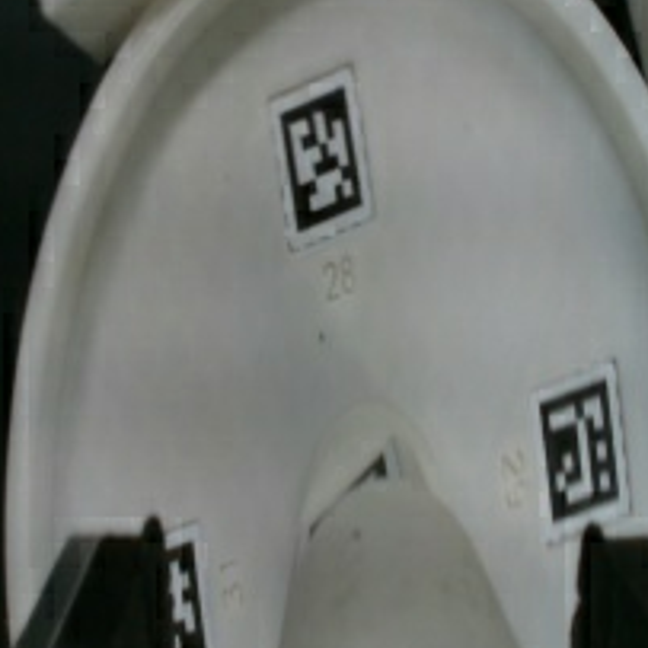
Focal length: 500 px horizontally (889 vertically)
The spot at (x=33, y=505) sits 142 millimetres from the camera.
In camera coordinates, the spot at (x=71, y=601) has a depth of 72 millimetres.
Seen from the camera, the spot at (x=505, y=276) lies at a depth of 146 millimetres.
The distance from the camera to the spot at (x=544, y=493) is 147 millimetres.
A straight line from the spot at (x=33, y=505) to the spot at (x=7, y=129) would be 63 millimetres long.
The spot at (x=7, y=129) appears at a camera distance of 153 millimetres.
